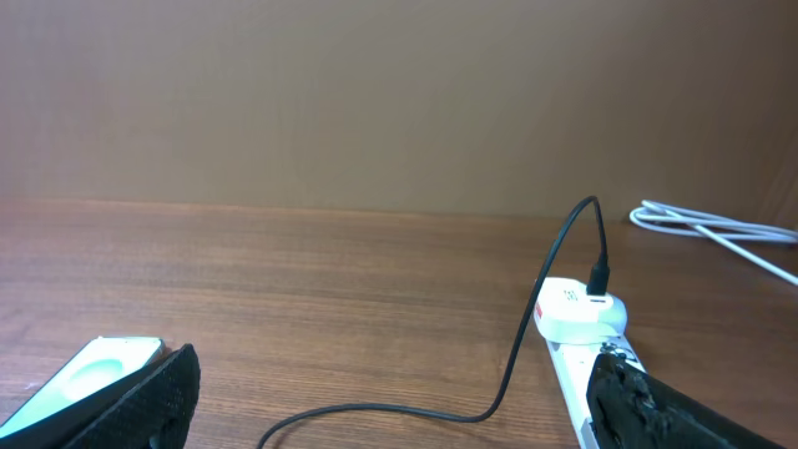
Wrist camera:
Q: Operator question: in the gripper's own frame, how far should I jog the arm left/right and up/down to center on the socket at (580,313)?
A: right 15.0 cm, down 13.2 cm
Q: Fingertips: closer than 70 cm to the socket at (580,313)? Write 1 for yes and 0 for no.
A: 1
